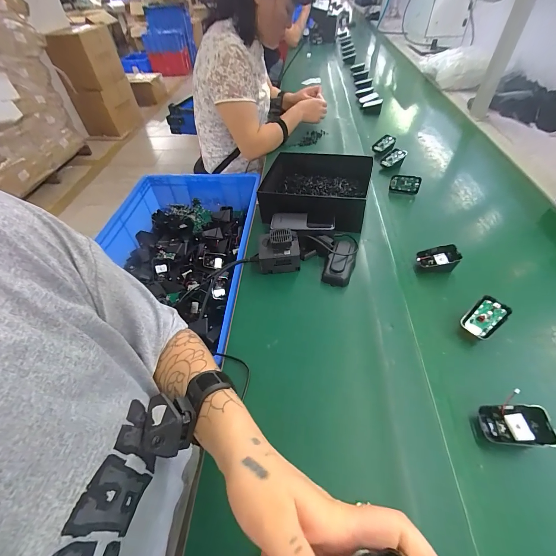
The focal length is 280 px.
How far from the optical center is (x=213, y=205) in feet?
3.16

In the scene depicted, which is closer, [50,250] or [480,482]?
[50,250]

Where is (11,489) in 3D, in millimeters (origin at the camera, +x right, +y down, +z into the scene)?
(-145, 115, 153)

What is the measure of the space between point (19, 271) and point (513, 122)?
54.70 inches

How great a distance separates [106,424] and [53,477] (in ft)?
0.13

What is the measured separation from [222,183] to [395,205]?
1.771ft

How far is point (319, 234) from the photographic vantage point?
1.831ft

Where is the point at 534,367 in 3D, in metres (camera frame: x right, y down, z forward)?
(0.369, 0.129, 0.404)

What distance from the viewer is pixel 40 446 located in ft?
0.55

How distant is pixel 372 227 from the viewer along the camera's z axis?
62.6 centimetres

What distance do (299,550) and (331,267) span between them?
0.42 m

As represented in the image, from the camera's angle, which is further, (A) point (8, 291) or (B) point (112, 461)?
(B) point (112, 461)

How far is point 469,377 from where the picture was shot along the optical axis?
401 mm

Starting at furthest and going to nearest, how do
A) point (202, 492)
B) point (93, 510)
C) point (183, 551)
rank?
point (202, 492) → point (183, 551) → point (93, 510)

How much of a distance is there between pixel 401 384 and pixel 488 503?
144mm

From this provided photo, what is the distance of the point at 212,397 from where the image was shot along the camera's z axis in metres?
0.26

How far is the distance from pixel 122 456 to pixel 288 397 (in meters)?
0.24

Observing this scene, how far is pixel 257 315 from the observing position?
1.616 feet

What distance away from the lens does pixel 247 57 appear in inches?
30.60

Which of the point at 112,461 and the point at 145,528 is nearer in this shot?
the point at 112,461

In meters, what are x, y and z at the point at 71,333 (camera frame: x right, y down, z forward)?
(-0.146, 0.039, 0.199)

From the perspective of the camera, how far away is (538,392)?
0.38m

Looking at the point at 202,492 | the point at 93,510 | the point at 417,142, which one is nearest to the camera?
the point at 93,510
